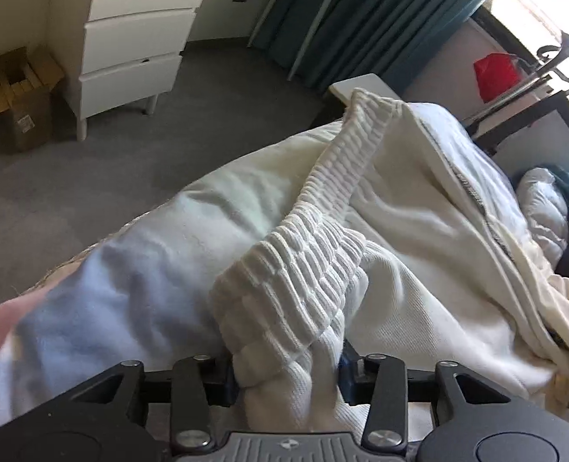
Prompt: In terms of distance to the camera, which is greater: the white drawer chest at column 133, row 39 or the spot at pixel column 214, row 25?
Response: The farther one is the spot at pixel column 214, row 25.

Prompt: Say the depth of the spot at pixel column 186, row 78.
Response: Looks like 1.64 metres.

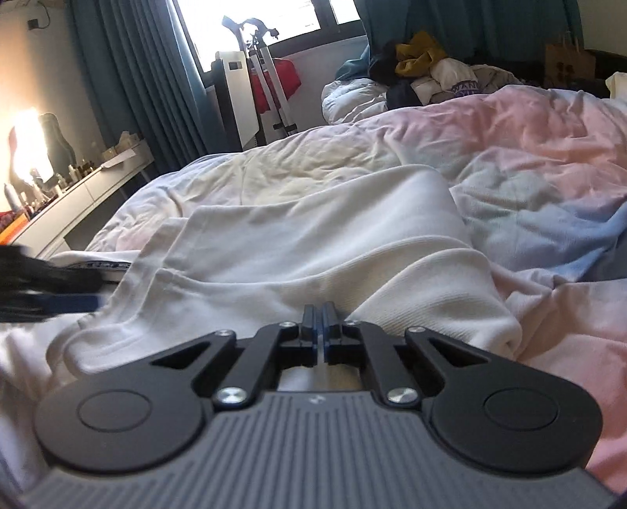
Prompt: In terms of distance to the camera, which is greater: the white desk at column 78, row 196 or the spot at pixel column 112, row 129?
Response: The farther one is the spot at pixel column 112, row 129.

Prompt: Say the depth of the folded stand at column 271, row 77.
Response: Looks like 1.13 metres.

